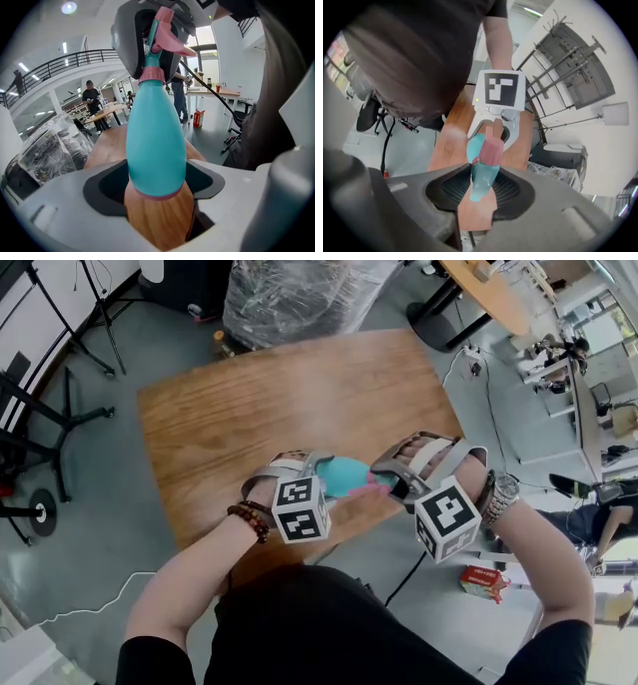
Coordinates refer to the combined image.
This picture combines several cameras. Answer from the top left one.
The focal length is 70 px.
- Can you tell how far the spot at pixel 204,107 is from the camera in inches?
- Looks like 89.8 inches.
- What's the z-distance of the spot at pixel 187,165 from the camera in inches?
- 3.6 inches from the camera.
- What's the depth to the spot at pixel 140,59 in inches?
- Depth: 2.4 inches.
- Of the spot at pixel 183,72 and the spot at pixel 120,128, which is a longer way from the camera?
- My answer is the spot at pixel 183,72.
